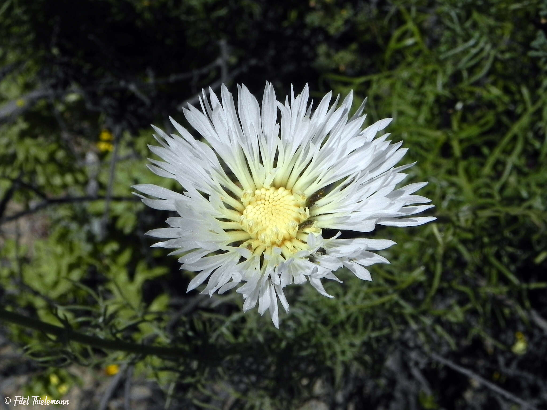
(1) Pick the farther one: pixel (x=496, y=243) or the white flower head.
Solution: pixel (x=496, y=243)
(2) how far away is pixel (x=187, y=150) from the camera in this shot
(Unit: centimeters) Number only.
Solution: 14.3
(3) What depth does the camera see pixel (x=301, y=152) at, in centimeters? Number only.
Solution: 14.8
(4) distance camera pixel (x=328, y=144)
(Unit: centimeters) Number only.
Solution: 14.7
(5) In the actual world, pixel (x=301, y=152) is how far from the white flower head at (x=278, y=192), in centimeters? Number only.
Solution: 1.1
